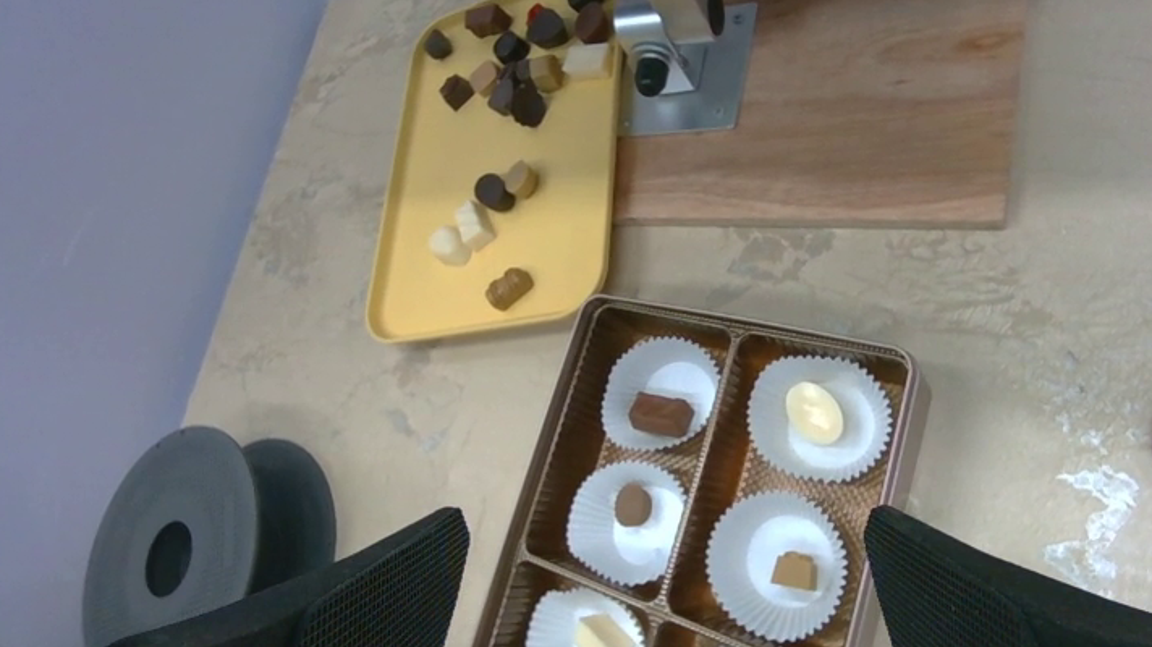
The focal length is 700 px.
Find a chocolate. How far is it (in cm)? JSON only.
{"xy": [662, 416], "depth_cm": 42.2}
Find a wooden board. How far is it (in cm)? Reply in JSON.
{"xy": [868, 143], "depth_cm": 42.6}
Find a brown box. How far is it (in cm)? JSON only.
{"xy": [714, 465], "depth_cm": 38.4}
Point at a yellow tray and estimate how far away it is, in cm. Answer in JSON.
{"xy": [429, 304], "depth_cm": 54.4}
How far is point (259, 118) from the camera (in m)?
0.738
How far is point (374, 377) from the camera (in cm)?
57.1
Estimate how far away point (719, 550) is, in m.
0.378
